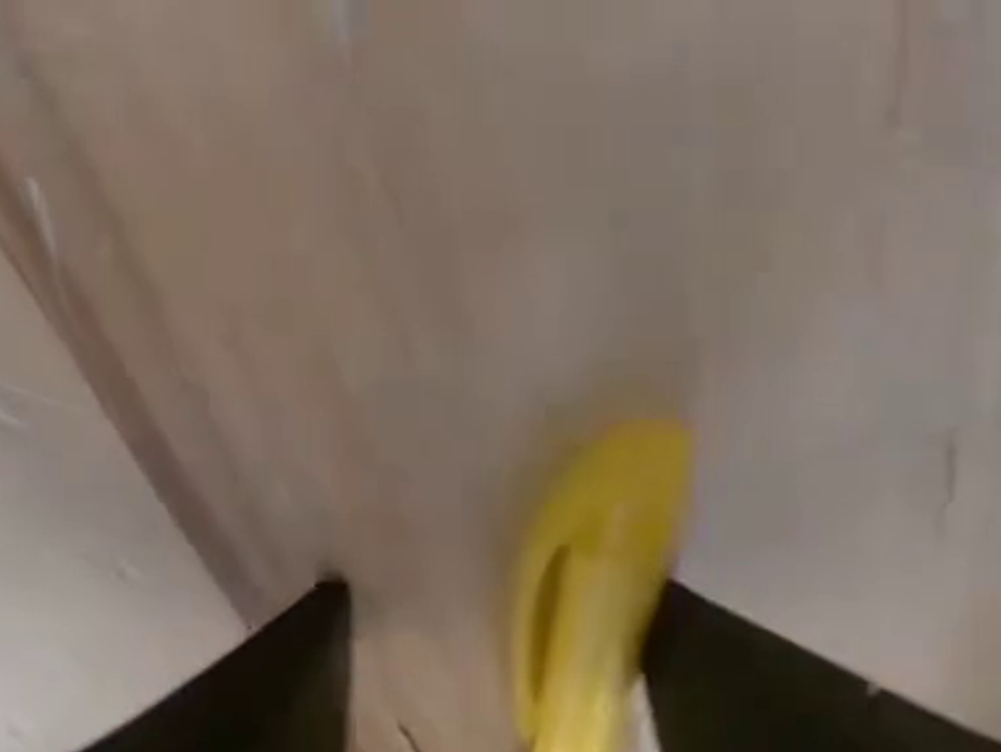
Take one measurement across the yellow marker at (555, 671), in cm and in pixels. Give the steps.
Actual size ≈ 1.5 cm
Opposite edges: (512, 659), (628, 693)
Size in pixels = √((628 − 512)² + (693 − 659)²) = 121 px
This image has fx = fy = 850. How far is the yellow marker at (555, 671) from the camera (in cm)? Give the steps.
Depth = focal length × actual size / size in pixels = 850 × 1.5 / 121 = 10.5 cm
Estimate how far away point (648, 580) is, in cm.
10.0
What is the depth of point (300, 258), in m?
0.080
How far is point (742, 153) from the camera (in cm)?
7.7
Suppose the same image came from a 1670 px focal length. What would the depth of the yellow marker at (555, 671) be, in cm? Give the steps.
Depth = focal length × actual size / size in pixels = 1670 × 1.5 / 121 = 20.7 cm
